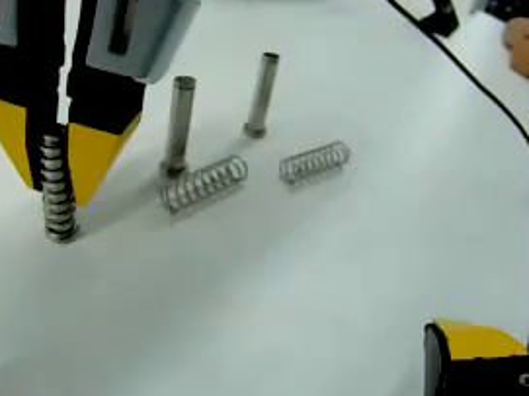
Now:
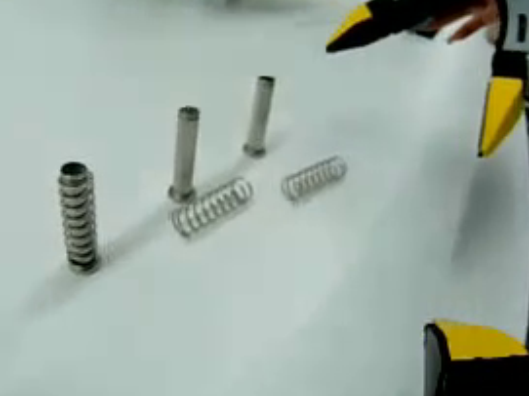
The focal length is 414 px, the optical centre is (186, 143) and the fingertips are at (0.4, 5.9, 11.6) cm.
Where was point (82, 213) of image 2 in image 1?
[61, 179]
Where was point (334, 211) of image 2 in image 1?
[333, 197]
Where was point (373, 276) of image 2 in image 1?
[371, 266]
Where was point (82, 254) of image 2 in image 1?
[60, 221]
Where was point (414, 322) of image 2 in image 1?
[413, 319]
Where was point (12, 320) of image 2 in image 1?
out of view
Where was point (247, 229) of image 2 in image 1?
[239, 209]
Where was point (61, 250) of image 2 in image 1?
[39, 217]
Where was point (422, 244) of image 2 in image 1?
[424, 239]
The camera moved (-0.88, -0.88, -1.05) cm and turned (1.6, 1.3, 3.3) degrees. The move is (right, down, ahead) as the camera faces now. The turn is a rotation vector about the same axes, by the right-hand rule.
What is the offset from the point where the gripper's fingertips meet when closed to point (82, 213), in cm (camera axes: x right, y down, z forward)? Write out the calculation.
In image 1: (61, 179)
Lens distortion: small
Without the rotation = (61, 179) rotated by (-1.6, -1.3, -3.3) degrees = (53, 198)
Shift in x = 53 - 82 = -29 px
Pixels from centre = 53 - 186 = -133 px
Depth = (focal length × move right - pixels from centre × move ahead) / shift = (414 × (-0.88) - (-133) × (-1.05)) / (-29) = (-364.32 - 139.65) / (-29) = -503.97 / (-29) = 17.4 cm
Right of the camera = (x - centre x) × depth / focal length = (82 - 186) × 17.4 / 414 = -4.4 cm
Down from the camera = (y - centre y) × depth / focal length = (213 - 143) × 17.4 / 414 = 2.9 cm
From the fingertips = (right, down, depth) - fingertips = (-4.4, 2.9, 17.4) - (0.4, 5.9, 11.6) = (-4.8, -3.0, 5.8) cm
Between the fingers? no
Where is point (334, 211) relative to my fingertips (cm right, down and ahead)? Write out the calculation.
In image 1: (333, 197)
Lens distortion: too large to triangulate
Estimated depth ≈ 25.3 cm
Right of the camera ≈ 9.6 cm
Down from the camera ≈ 4.4 cm
From the fingertips = (right, down, depth) - fingertips = (9.6, 4.4, 25.3) - (0.4, 5.9, 11.6) = (9.2, -1.5, 13.7) cm
Between the fingers? no
